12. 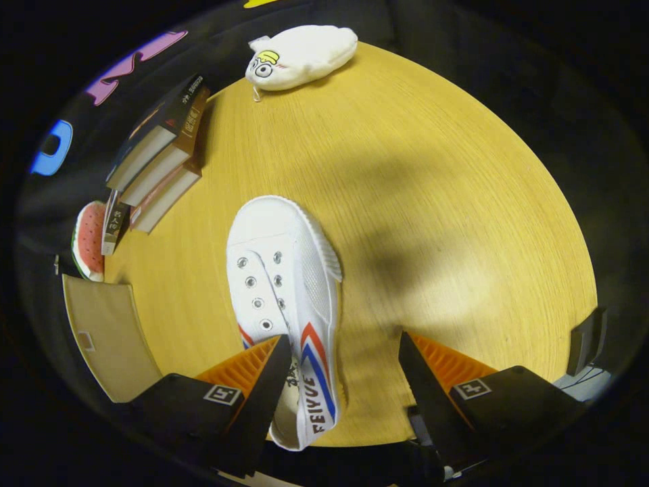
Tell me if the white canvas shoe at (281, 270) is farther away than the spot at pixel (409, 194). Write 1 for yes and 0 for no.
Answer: 0
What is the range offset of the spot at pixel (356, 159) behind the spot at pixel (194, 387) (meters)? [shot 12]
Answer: About 0.142 metres
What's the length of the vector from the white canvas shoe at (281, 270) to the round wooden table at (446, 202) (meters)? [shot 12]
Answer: About 0.150 metres
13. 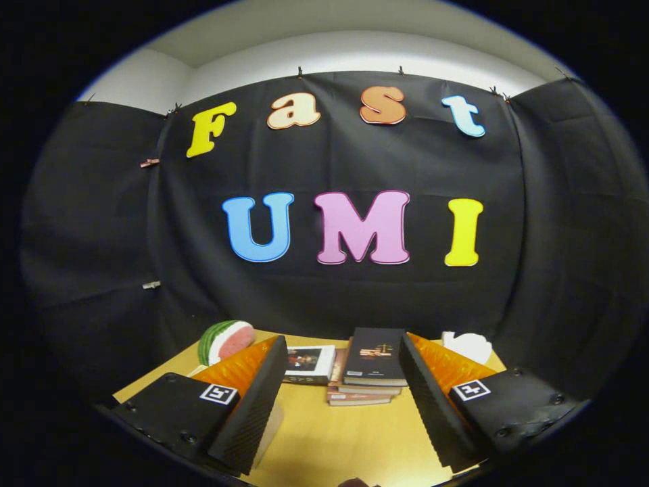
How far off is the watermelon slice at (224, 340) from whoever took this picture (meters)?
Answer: About 0.653 metres
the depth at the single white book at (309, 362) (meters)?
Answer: About 0.581 metres
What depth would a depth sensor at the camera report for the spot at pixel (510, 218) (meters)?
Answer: About 0.769 metres
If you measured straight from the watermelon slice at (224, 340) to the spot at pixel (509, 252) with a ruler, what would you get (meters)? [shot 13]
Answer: About 1.289 metres
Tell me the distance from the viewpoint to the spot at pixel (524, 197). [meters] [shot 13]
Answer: About 0.736 metres
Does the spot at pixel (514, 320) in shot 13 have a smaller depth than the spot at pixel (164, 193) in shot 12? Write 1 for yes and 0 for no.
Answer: 0
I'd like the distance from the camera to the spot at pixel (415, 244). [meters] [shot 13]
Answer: About 0.863 metres
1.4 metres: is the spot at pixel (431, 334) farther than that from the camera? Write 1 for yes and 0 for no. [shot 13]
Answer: 0
